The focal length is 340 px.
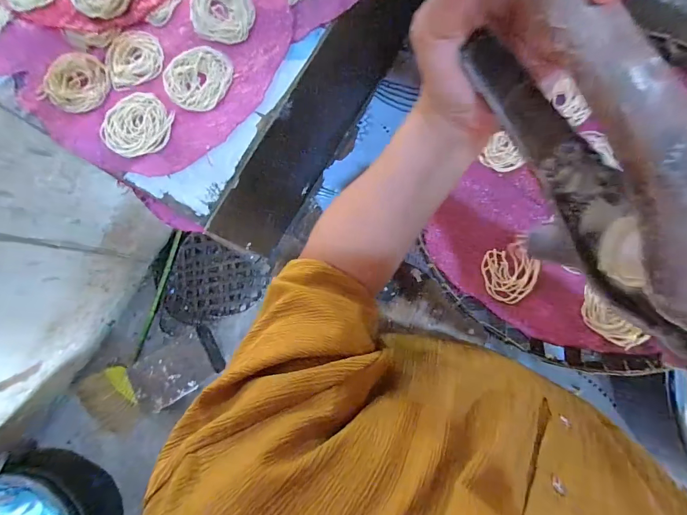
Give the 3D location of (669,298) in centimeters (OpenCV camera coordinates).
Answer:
(14.6, 1.8, 15.1)

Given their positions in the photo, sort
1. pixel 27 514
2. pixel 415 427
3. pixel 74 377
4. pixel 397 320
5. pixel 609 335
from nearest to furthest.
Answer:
1. pixel 415 427
2. pixel 609 335
3. pixel 397 320
4. pixel 27 514
5. pixel 74 377

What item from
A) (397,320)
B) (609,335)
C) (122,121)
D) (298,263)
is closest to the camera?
(298,263)

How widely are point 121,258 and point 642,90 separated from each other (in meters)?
1.52

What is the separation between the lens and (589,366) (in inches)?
13.40

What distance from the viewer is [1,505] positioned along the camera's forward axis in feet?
3.59

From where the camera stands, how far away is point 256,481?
0.16 meters

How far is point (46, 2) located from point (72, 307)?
43.17 inches

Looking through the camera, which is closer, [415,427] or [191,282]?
[415,427]

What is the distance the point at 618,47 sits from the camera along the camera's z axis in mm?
134

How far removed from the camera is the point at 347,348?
23.7 cm

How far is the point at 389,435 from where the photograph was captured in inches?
7.89

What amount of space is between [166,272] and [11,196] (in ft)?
2.12

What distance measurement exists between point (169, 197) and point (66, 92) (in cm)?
18.3

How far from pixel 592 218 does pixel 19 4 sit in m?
0.64

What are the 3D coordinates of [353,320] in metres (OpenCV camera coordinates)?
(0.007, 0.046, 0.247)

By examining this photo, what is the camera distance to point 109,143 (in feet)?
1.26

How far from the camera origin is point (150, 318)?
4.687ft

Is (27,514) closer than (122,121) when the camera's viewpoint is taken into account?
No

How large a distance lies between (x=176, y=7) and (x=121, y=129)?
0.16 meters

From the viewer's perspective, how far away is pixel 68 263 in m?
1.06

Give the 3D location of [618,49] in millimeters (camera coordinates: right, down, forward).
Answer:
(109, -82, 134)

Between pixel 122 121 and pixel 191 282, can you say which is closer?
pixel 122 121
